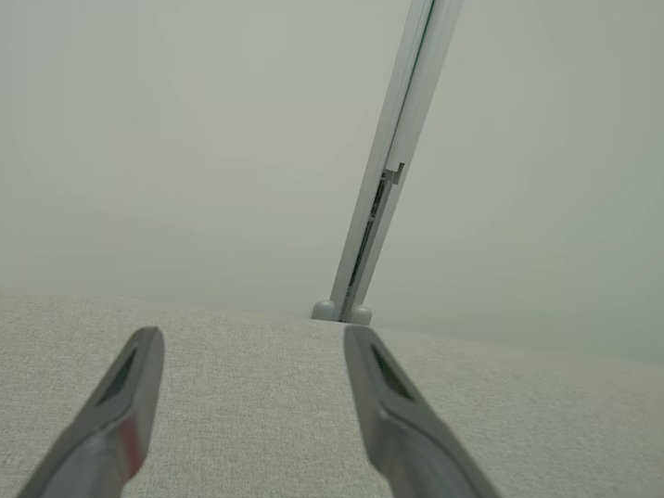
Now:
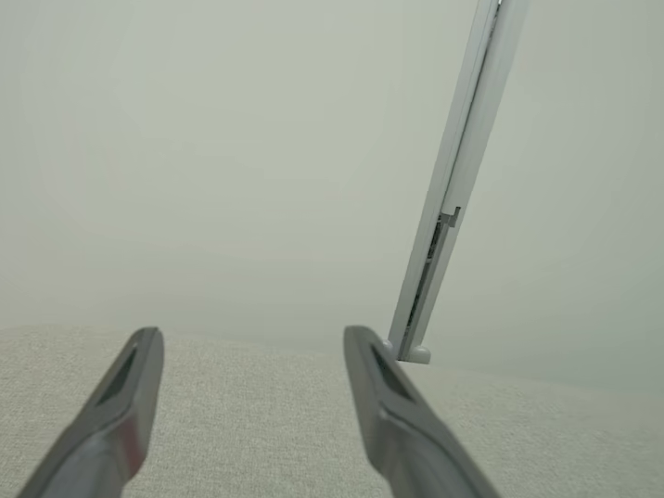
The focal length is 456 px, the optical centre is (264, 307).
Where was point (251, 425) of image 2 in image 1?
[172, 395]
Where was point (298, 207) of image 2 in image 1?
[236, 159]
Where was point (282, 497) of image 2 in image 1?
[200, 475]
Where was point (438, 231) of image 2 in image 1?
[381, 188]
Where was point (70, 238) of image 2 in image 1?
out of view
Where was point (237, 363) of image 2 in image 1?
[163, 328]
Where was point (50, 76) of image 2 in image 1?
out of view
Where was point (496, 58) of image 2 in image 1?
[445, 4]
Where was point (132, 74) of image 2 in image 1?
[46, 1]
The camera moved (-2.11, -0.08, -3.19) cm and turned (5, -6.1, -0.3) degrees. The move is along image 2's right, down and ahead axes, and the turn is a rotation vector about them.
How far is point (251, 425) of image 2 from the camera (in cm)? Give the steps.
Same point in image 1: (172, 395)
Lens distortion: small
Without the rotation = (172, 395) rotated by (-5, 6.1, 0.3) degrees = (220, 435)
Disparity in x = 220 - 251 = -31 px
Pixels from centre = 220 - 264 = -44 px
Depth = (focal length × move right - pixels from centre × move ahead) / disparity = (456 × (-2.11) - (-44) × (-3.19)) / (-31) = (-962.16 - 140.36) / (-31) = -1102.52 / (-31) = 35.6 cm
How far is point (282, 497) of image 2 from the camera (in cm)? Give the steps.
Same point in image 1: (200, 475)
Lens distortion: small
Without the rotation = (200, 475) rotated by (-5, 6.1, 0.3) degrees = (247, 520)
Disparity in x = 247 - 282 = -35 px
Pixels from centre = 247 - 264 = -17 px
Depth = (focal length × move right - pixels from centre × move ahead) / disparity = (456 × (-2.11) - (-17) × (-3.19)) / (-35) = (-962.16 - 54.23) / (-35) = -1016.39 / (-35) = 29.0 cm
